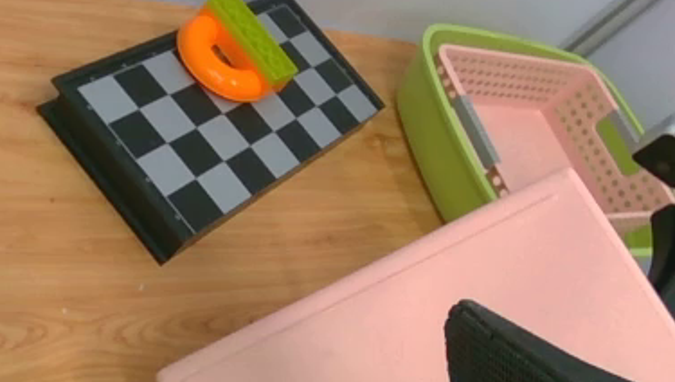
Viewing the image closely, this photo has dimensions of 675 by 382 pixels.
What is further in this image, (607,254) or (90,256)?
(90,256)

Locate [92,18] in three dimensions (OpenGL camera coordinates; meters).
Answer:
(-0.217, 0.152, -0.666)

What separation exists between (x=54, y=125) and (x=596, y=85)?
68.5 cm

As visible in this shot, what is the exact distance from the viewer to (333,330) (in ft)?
1.428

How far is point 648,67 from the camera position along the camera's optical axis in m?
1.068

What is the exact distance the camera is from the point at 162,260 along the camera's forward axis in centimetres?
57.4

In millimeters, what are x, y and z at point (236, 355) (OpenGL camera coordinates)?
(-59, -95, -443)

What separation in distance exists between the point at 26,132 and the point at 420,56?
416mm

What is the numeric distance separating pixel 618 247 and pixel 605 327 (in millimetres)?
41

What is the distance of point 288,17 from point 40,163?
1.044ft

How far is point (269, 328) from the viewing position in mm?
444

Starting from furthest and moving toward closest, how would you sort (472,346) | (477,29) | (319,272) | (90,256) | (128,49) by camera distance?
(477,29) → (319,272) → (128,49) → (90,256) → (472,346)

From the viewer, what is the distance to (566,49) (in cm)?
112.1

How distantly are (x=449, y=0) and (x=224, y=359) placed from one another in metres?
0.603

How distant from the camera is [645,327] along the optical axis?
41.2 cm

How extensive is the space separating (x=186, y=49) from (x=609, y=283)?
0.388m

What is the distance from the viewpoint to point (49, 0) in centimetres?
64.8

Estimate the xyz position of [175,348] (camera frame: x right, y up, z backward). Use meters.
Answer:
(-0.117, -0.113, -0.544)

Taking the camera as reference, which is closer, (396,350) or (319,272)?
(396,350)

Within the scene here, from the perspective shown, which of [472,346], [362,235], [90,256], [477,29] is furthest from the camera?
[477,29]

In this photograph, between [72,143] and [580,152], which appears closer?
[72,143]

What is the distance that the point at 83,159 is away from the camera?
0.574m

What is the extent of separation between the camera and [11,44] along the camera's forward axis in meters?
0.596
